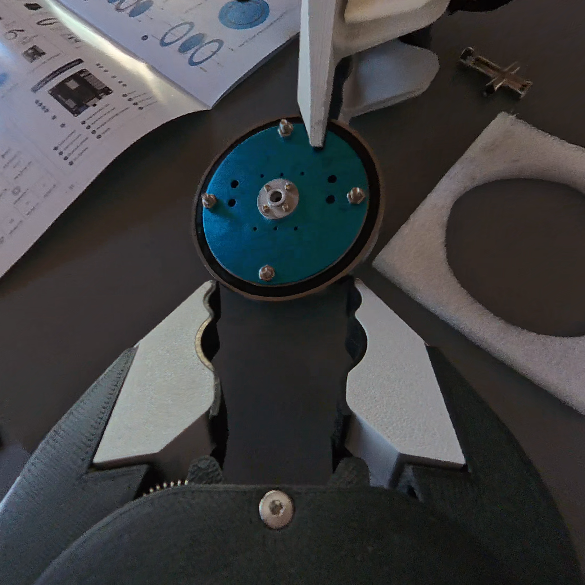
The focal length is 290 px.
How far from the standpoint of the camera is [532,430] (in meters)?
0.126

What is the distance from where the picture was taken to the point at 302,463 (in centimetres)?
12.7

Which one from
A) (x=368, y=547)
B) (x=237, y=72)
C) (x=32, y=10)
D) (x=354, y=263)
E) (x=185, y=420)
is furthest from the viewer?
(x=32, y=10)

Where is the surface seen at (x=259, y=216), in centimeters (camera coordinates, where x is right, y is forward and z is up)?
(-1.5, 13.4, 3.4)

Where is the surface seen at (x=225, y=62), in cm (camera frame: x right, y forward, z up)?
(-4.9, 21.6, 16.4)

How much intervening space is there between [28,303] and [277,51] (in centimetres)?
23.5

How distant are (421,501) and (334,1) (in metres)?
0.175

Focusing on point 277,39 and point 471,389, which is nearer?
point 471,389

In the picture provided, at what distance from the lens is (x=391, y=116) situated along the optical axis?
0.627 feet

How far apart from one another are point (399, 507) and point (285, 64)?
0.850ft

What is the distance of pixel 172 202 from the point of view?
0.592 feet

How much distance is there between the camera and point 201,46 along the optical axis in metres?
0.224

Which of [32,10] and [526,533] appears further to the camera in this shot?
[32,10]

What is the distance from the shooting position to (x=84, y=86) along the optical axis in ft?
0.649

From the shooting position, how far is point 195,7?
0.790ft

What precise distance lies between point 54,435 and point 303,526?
59mm

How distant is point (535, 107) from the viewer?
0.610 feet

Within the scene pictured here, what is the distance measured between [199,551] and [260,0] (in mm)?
330

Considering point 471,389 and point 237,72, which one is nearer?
point 471,389

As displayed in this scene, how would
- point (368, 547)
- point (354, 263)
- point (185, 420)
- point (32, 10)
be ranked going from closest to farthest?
point (368, 547) < point (185, 420) < point (354, 263) < point (32, 10)

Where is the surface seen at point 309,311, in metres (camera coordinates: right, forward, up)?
(0.008, 0.151, -0.011)

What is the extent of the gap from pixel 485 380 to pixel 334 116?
0.495 feet

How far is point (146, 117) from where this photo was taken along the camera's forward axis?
188mm
